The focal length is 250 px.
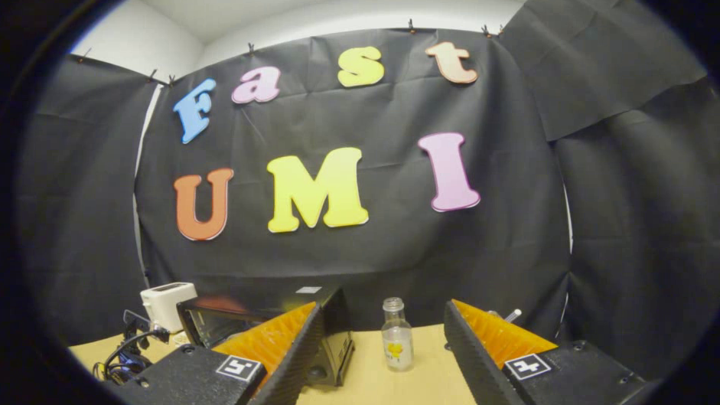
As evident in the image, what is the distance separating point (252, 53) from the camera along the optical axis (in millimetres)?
966

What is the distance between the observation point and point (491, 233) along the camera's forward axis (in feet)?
2.35

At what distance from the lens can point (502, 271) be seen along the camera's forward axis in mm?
686

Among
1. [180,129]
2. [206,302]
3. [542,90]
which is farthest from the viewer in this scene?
[180,129]

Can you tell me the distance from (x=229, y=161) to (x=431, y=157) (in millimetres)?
771

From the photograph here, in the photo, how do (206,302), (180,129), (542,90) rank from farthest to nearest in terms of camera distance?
(180,129) > (542,90) > (206,302)

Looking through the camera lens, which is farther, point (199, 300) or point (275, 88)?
point (275, 88)

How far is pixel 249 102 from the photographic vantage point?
0.91 m

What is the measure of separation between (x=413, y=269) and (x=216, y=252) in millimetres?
727

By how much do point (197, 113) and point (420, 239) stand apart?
113.6 centimetres

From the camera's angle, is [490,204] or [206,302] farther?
[490,204]

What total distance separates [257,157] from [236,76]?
0.55 meters

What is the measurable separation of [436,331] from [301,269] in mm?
485

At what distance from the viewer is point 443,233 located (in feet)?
2.43

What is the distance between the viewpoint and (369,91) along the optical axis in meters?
0.87

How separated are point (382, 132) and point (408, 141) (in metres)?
0.10

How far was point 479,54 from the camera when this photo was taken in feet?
2.79

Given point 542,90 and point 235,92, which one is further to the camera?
point 235,92

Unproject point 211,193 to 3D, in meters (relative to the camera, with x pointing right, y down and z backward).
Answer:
(-0.590, -0.046, -0.844)

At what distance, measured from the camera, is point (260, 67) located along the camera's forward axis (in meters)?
0.94

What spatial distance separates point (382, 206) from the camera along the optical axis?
789mm

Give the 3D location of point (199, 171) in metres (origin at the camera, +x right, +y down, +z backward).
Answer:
(-0.666, -0.148, -0.847)

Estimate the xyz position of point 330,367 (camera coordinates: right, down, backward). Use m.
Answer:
(-0.060, 0.329, -0.340)
